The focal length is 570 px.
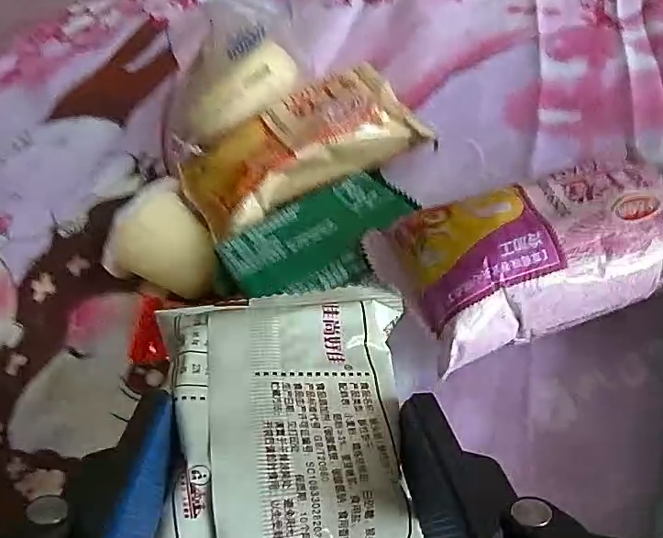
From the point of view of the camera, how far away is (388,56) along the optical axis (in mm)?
280

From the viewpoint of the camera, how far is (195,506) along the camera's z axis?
0.342 feet

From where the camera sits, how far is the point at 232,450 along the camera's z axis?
0.110 m

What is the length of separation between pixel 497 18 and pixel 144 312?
0.238 metres

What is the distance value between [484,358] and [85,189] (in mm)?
209

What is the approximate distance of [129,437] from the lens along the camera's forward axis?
0.318 feet

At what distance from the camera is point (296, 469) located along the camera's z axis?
0.358ft

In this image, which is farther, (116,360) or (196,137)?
(196,137)

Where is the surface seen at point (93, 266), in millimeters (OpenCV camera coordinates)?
(-110, -1, 245)

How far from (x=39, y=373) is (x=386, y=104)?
0.184 meters

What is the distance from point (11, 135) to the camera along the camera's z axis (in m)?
0.317

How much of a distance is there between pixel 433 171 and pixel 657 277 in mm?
111

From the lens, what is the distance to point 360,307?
5.43 inches

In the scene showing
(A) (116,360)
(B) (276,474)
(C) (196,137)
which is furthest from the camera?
(C) (196,137)

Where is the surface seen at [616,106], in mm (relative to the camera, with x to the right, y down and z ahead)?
(131, -72, 227)

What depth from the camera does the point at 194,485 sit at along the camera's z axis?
10.6cm

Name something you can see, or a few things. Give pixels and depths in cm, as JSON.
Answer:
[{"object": "white snack packet", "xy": [287, 462], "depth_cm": 11.0}]

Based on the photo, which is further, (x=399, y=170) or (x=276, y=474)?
(x=399, y=170)
